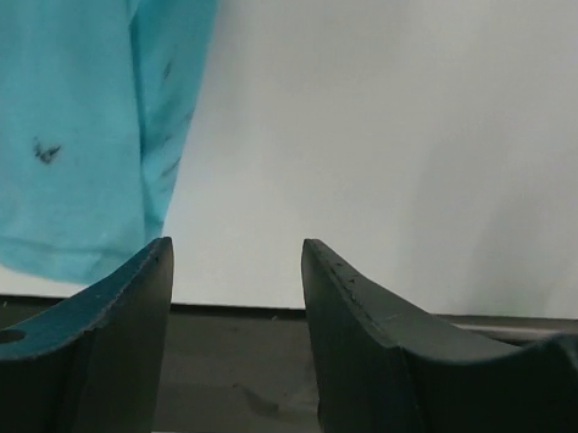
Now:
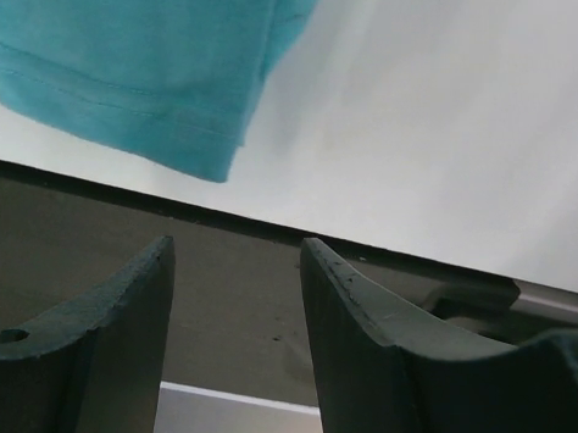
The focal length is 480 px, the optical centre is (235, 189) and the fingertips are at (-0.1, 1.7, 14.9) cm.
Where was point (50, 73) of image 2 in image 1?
[31, 248]
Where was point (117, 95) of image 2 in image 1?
[70, 254]
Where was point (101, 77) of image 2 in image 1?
[60, 246]
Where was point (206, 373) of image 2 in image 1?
[188, 420]
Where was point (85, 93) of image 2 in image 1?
[51, 256]
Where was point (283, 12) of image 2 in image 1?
[153, 190]
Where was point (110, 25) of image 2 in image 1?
[55, 220]
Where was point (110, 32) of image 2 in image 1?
[56, 223]
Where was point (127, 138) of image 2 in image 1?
[84, 276]
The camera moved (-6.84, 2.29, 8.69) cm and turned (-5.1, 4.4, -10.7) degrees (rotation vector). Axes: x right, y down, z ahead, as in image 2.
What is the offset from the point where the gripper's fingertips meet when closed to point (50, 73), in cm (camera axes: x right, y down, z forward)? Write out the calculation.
Same point in image 1: (31, 248)
Lens distortion: small
Corrected for the turn = (31, 248) rotated by (5.1, -4.4, 10.7) degrees = (-17, 163)
Shift in y = 163 - 73 = 90 px
Pixels from centre = 163 - 189 = -26 px
Depth = (focal length * move down - pixels from centre * move ahead) / shift = (480 * 2.29 - (-26) * 8.69) / 90 = (1099.2 - (-225.94)) / 90 = 1325.14 / 90 = 14.7 cm
Right of the camera = (x - centre x) * depth / focal length = (50 - 235) * 14.7 / 480 = -5.7 cm
Down from the camera = (y - centre y) * depth / focal length = (73 - 189) * 14.7 / 480 = -3.6 cm
From the fingertips = (right, down, depth) - fingertips = (-5.7, -3.6, 14.7) - (-0.1, 1.7, 14.9) = (-5.6, -5.3, -0.2) cm
Between the fingers? no
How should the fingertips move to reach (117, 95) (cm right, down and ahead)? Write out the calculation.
Same point in image 1: (70, 254)
Lens distortion: small
Corrected for the turn = (70, 254) rotated by (5.1, -4.4, 10.7) degrees = (23, 176)
Shift in x = 23 - 117 = -94 px
Pixels from centre = 23 - 235 = -212 px
Depth = (focal length * move right - pixels from centre * move ahead) / shift = (480 * (-6.84) - (-212) * 8.69) / (-94) = (-3283.2 - (-1842.28)) / (-94) = -1440.92 / (-94) = 15.3 cm
Right of the camera = (x - centre x) * depth / focal length = (117 - 235) * 15.3 / 480 = -3.8 cm
Down from the camera = (y - centre y) * depth / focal length = (95 - 189) * 15.3 / 480 = -3.0 cm
From the fingertips = (right, down, depth) - fingertips = (-3.8, -3.0, 15.3) - (-0.1, 1.7, 14.9) = (-3.7, -4.7, 0.4) cm
Between the fingers? no
